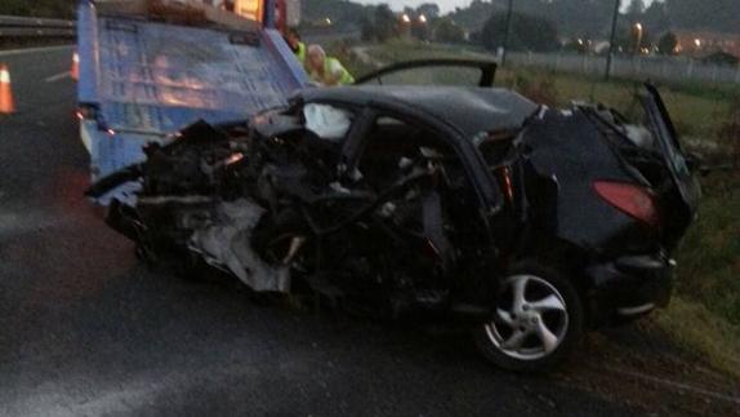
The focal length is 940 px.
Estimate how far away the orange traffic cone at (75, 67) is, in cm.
921.1
